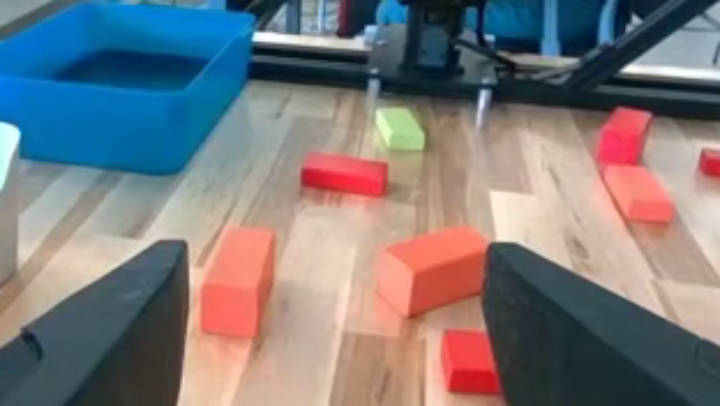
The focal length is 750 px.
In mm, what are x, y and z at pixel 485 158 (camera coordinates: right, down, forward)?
(101, -38, 622)

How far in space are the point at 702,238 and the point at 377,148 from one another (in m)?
0.243

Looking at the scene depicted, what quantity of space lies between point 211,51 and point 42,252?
0.361m

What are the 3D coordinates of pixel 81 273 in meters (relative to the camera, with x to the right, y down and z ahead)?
(-0.162, 0.041, 0.424)

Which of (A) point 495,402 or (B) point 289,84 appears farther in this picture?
(B) point 289,84

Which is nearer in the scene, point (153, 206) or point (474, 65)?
point (153, 206)

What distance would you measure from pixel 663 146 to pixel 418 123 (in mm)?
210

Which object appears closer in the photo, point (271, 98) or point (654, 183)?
point (654, 183)

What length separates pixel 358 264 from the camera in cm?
45.9

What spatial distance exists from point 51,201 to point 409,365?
27.1cm

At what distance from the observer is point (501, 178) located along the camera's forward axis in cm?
58.7

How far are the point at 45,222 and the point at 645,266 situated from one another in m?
0.380

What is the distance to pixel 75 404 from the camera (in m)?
0.062

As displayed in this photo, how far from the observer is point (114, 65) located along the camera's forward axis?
0.739 meters

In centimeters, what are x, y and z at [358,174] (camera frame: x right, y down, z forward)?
(-0.2, -2.1, 54.3)

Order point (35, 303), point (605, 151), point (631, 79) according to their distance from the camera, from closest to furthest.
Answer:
point (35, 303), point (605, 151), point (631, 79)

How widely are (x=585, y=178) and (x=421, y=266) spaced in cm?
24.4

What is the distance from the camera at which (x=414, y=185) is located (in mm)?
562

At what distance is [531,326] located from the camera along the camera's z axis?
0.094m

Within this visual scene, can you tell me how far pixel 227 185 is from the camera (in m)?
0.537

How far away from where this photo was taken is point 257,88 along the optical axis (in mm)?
728

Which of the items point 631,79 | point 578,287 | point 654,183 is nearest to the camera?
point 578,287

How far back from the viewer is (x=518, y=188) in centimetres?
57.2
